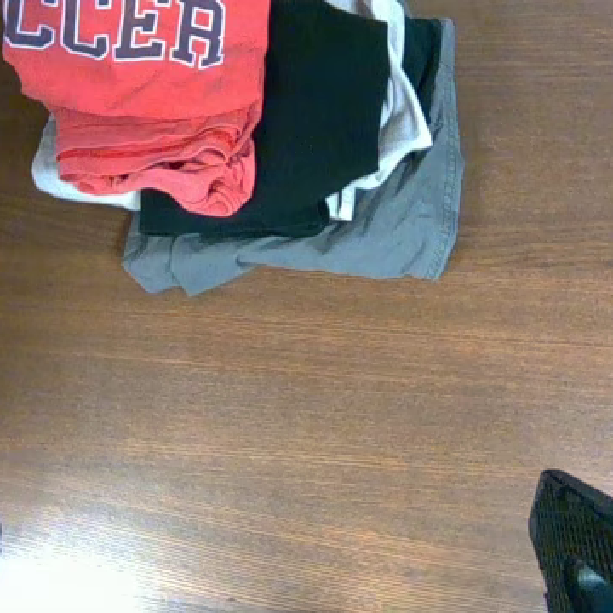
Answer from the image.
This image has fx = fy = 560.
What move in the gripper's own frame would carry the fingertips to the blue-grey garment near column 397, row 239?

Right 100 mm; down 71 mm; forward 343 mm.

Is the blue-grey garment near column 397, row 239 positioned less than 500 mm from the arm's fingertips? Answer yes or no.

Yes.

